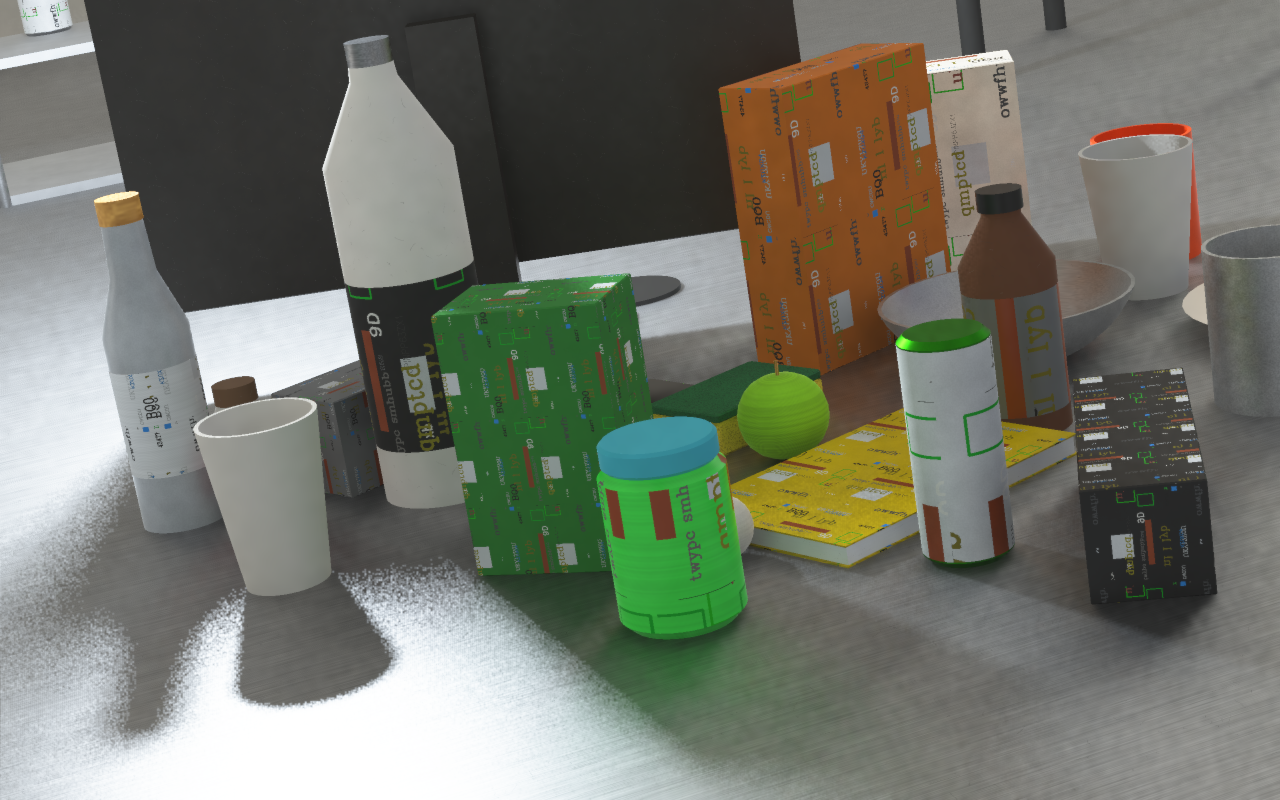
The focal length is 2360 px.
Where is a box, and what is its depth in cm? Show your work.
Location: (539, 413)
Edge pixels: (528, 281), (575, 572)
Span in pixels = sqrt((575 - 528)^2 + (572 - 281)^2) = 295 px
Physical span ≈ 17.7 cm
Depth = focal length * physical span / span in pixels = 2360 * 17.7 / 295 = 141.6 cm
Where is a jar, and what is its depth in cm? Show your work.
Location: (670, 527)
Edge pixels: (653, 419), (689, 636)
Span in pixels = sqrt((689 - 653)^2 + (636 - 419)^2) = 220 px
Physical span ≈ 12.2 cm
Depth = focal length * physical span / span in pixels = 2360 * 12.2 / 220 = 130.9 cm
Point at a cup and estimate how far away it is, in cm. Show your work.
Location: (1142, 208)
Edge pixels: (1135, 136), (1135, 299)
Span in pixels = 299 - 136 = 163 px
Physical span ≈ 13.4 cm
Depth = focal length * physical span / span in pixels = 2360 * 13.4 / 163 = 194.0 cm
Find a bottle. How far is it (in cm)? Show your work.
Location: (399, 267)
Edge pixels: (364, 37), (455, 504)
Span in pixels = sqrt((455 - 364)^2 + (504 - 37)^2) = 476 px
Physical span ≈ 31.5 cm
Depth = focal length * physical span / span in pixels = 2360 * 31.5 / 476 = 156.2 cm
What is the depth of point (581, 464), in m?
1.397
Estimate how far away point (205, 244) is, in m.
1.924
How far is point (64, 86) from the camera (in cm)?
426.3
